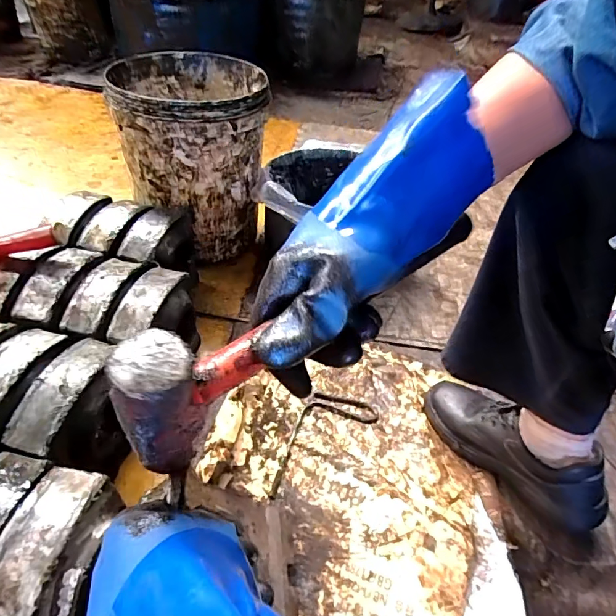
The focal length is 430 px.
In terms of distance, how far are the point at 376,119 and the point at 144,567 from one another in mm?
1397

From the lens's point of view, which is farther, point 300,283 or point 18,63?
point 18,63

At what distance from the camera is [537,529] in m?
0.596

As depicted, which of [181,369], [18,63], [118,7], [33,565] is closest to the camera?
[181,369]

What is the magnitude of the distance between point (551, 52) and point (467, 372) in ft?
1.091

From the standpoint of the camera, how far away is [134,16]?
1.211m

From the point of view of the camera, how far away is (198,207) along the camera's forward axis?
0.807m

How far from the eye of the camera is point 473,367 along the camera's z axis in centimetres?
51.1

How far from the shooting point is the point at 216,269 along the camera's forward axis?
35.29 inches

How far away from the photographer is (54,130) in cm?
122.0

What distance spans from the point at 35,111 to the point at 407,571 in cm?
155.2

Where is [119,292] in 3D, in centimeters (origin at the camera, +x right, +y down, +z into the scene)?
(-27.4, -2.2, 60.2)

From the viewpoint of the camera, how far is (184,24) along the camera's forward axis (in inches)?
48.40

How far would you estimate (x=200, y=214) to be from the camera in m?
0.817

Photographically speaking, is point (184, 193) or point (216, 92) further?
point (216, 92)

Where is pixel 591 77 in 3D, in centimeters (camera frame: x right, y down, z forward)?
(17.4, -14.2, 27.6)

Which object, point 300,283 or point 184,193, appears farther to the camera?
point 184,193

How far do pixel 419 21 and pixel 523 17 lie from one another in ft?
1.331

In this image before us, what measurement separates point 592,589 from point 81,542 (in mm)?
597

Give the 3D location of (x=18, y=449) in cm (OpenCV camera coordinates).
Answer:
(-31.4, 15.3, 44.2)

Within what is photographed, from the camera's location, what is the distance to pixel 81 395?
0.485 m

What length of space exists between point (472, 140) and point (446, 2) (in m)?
2.211

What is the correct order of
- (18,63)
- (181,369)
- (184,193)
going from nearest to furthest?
(181,369), (184,193), (18,63)
